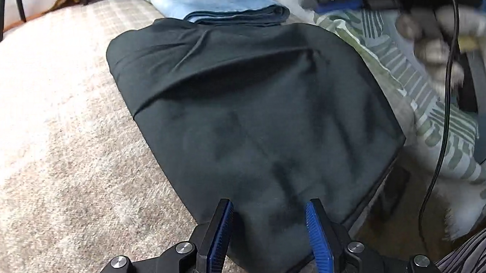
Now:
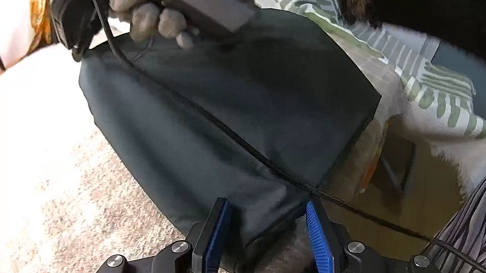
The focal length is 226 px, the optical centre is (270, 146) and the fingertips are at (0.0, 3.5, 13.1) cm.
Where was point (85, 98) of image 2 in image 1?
[110, 71]
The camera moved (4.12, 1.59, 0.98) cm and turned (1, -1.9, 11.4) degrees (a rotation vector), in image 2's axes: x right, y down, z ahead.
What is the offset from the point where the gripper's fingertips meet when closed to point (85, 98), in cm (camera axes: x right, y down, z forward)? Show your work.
Match in image 1: (110, 71)
Lens distortion: too large to triangulate
Estimated depth ≈ 17.0 cm
Right of the camera ≈ -19.0 cm
Down from the camera ≈ -4.9 cm
From the fingertips = (right, down, depth) - fingertips = (-19.0, -4.9, 17.0) - (0.0, 3.5, 13.1) = (-19.0, -8.4, 3.9) cm
If I closed now, would that point be between the fingertips? no
